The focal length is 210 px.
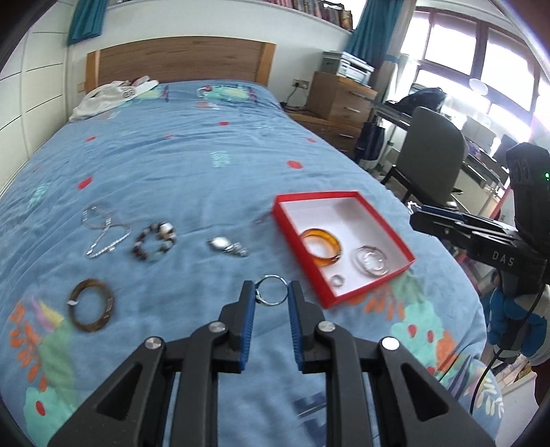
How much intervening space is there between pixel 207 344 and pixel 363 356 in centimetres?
5.6

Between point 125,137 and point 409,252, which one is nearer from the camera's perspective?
point 409,252

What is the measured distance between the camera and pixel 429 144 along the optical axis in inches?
31.92

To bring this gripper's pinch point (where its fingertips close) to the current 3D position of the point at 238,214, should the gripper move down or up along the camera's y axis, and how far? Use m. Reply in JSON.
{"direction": "up", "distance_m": 0.064}

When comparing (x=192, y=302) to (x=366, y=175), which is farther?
(x=366, y=175)

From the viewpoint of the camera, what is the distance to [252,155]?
561 millimetres

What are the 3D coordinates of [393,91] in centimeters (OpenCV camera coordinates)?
(118.6, -136.7, 146.4)

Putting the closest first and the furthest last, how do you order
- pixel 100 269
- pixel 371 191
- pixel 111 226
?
pixel 100 269 < pixel 111 226 < pixel 371 191

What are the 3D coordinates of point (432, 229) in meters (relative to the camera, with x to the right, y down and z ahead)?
(0.136, -0.002, 0.142)

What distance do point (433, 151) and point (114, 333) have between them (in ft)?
4.34

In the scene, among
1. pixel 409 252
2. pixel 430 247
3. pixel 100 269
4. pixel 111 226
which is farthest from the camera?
pixel 430 247

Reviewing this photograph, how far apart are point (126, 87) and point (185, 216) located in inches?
49.50

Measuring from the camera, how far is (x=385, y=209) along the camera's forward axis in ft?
1.57

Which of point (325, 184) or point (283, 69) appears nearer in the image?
point (325, 184)

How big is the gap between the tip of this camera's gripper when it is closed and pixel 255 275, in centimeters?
15.1

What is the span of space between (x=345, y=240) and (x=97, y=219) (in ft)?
1.49

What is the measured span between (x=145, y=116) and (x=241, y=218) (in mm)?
805

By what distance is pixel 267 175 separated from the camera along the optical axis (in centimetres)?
48.5

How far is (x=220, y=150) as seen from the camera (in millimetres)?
545

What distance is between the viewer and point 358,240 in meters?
0.38

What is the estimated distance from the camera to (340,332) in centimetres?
7.1

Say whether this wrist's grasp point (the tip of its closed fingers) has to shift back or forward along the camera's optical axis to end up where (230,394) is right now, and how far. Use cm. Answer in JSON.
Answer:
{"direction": "forward", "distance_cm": 4.0}

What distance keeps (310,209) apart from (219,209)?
17.8cm

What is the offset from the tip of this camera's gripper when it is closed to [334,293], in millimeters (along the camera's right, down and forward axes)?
(78, 43, 117)

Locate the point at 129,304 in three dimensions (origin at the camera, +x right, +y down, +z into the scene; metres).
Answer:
(-0.180, 0.093, 0.210)

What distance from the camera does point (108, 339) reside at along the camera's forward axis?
0.17m

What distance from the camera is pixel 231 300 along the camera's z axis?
0.25m
